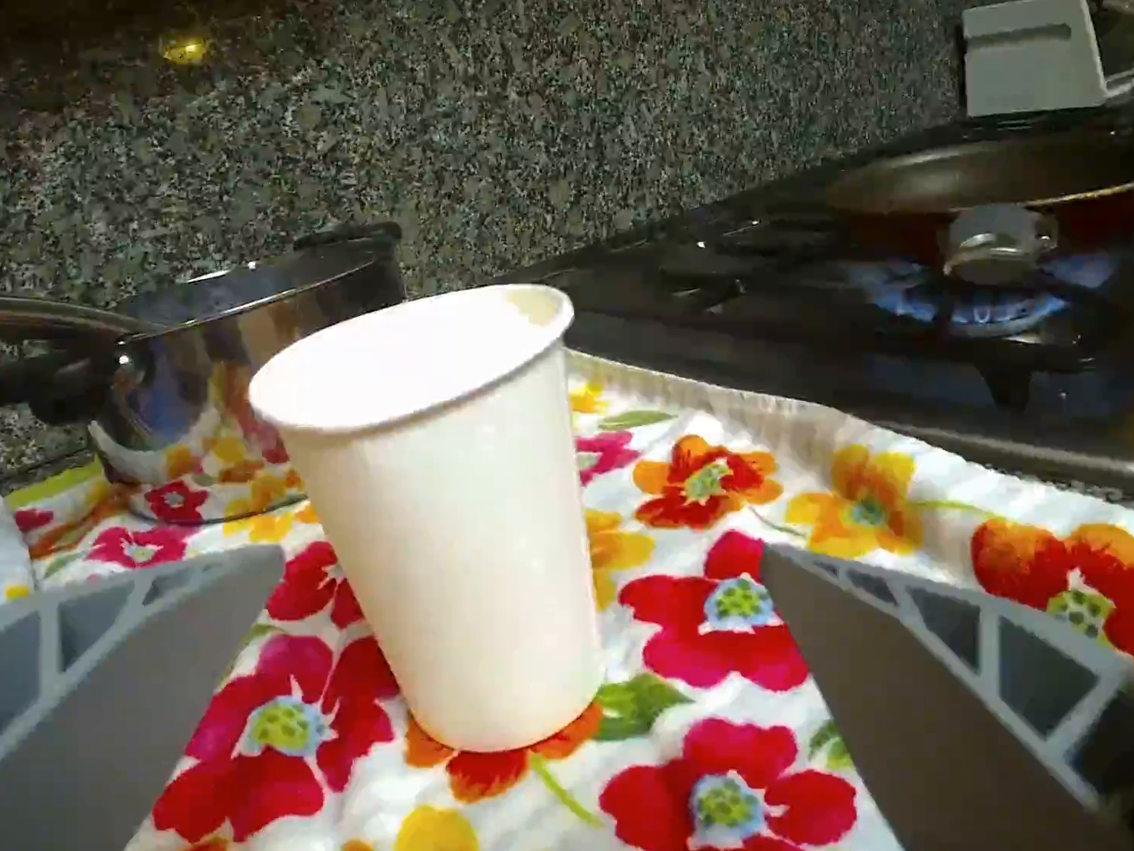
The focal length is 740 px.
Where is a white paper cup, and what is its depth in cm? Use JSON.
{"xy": [421, 413], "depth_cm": 14.8}
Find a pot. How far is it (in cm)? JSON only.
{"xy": [979, 212], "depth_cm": 31.2}
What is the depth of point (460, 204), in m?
0.695
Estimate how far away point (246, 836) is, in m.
0.173
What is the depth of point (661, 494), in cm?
29.6
